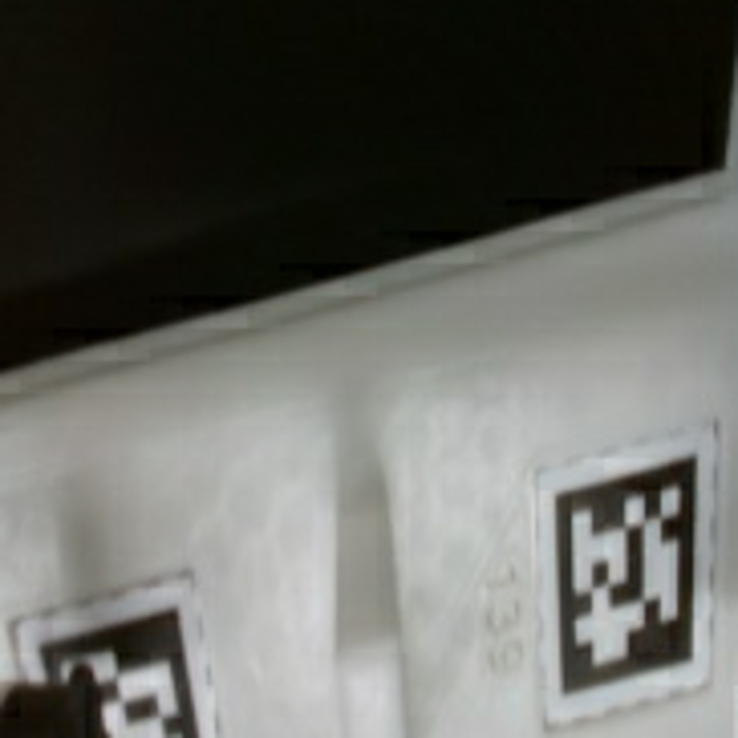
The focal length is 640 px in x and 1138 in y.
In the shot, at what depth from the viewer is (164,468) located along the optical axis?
8.8 cm

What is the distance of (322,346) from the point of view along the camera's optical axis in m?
0.087

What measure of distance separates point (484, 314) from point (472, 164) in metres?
0.014

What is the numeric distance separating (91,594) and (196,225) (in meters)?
0.033

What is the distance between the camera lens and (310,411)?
0.286 ft

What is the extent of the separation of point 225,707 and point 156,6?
0.186 feet

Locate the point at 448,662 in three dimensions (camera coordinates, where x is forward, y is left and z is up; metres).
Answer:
(0.095, -0.012, -0.025)

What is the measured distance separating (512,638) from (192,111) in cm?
6.3

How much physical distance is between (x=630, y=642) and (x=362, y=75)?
2.43 inches

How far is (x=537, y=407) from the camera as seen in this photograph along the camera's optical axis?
88 millimetres

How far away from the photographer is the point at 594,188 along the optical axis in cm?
9.4

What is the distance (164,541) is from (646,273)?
69 millimetres

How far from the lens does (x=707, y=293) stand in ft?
0.281

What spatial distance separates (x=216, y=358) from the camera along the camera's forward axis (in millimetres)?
87

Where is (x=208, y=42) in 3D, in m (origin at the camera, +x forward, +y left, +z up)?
(0.088, 0.022, 0.025)

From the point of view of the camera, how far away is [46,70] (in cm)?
8.8

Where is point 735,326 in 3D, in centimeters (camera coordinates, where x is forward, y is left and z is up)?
(8.7, -5.0, 0.3)

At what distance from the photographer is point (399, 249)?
0.311 ft
